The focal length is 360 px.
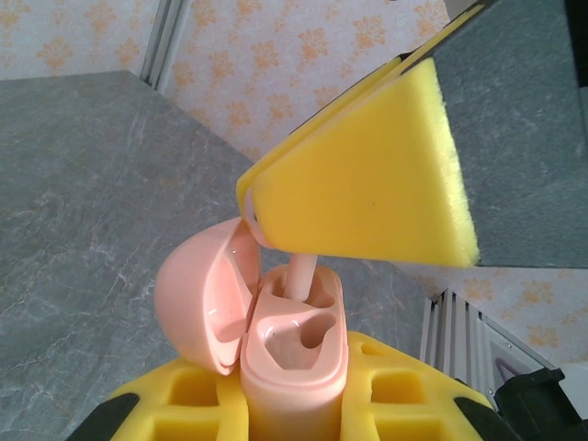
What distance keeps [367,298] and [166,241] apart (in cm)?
30.6

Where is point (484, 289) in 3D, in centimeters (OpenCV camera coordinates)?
(36.2, 12.7, 66.6)

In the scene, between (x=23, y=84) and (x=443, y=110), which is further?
(x=23, y=84)

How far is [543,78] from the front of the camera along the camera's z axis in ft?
0.17

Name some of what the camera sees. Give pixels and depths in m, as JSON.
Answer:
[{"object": "salmon-pink charging case", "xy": [296, 354], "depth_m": 0.074}]

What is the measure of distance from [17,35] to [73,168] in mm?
216

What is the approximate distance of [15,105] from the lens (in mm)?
480

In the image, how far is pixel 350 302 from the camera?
20.61 inches

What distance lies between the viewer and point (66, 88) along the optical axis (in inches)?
22.08

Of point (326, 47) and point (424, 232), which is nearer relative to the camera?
point (424, 232)

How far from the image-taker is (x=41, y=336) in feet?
0.98

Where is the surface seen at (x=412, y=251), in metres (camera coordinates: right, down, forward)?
(0.021, 0.005, 0.062)

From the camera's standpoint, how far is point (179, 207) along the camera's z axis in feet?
1.62

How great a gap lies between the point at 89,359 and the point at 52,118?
36.0cm

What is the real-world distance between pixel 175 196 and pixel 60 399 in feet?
0.95

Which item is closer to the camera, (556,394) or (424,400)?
(424,400)

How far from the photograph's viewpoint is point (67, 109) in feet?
1.72

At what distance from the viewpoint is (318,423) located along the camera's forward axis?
6.3 centimetres
